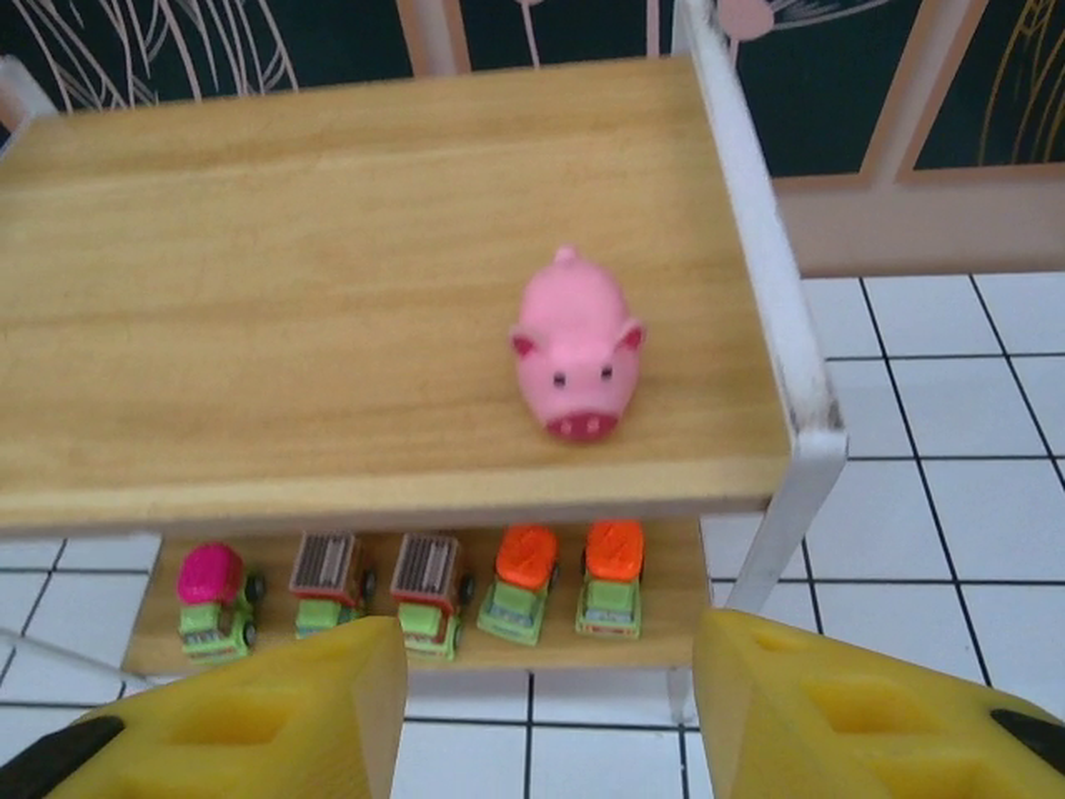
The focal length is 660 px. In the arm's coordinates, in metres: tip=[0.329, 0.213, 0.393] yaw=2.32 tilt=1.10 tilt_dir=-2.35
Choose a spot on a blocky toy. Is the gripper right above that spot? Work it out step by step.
Blocky toy: pixel (526, 561)
Going straight down, the gripper lands at: (570, 721)
Gap right in the image ≈ -0.025 m
Gap up in the image ≈ 0.094 m
Image right, in the arm's axes = (cos(yaw), sin(yaw)) = (cos(2.32), sin(2.32)) = (-0.681, 0.732)
Image up, in the arm's axes = (-sin(yaw), cos(yaw)) = (-0.732, -0.681)
Move = gap right * image right + gap up * image up = -0.025 * (-0.681, 0.732) + 0.094 * (-0.732, -0.681) = (-0.052, -0.082) m
Goal = tip + move = (0.329, 0.213) + (-0.052, -0.082) = (0.277, 0.131) m
Distance to move = sqrt((-0.052)^2 + (-0.082)^2) = 0.097 m
Lined up (within 0.02 m)? 0.097 >= 0.02, so no
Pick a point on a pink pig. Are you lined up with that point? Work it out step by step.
Pink pig: pixel (574, 337)
Going straight down, the gripper lands at: (570, 721)
Gap right in the image ≈ 0.006 m
Gap up in the image ≈ 0.078 m
Image right, in the arm's axes = (cos(yaw), sin(yaw)) = (cos(2.32), sin(2.32)) = (-0.681, 0.732)
Image up, in the arm's axes = (-sin(yaw), cos(yaw)) = (-0.732, -0.681)
Move = gap right * image right + gap up * image up = 0.006 * (-0.681, 0.732) + 0.078 * (-0.732, -0.681) = (-0.061, -0.049) m
Goal = tip + move = (0.329, 0.213) + (-0.061, -0.049) = (0.268, 0.164) m
Distance to move = sqrt((-0.061)^2 + (-0.049)^2) = 0.078 m
Lined up (within 0.02 m)? 0.078 >= 0.02, so no
